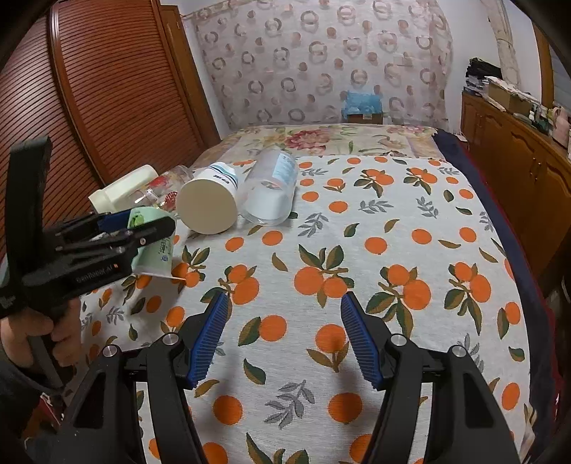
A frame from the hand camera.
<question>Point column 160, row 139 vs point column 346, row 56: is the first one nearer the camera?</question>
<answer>Yes.</answer>
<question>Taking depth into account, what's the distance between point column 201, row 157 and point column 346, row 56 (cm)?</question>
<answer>151.4</answer>
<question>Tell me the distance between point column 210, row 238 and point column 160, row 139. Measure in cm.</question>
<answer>109.0</answer>
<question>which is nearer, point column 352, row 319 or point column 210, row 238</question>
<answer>point column 352, row 319</answer>
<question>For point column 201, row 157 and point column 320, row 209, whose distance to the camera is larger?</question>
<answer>point column 201, row 157</answer>
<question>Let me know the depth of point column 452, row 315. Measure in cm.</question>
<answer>12.3</answer>
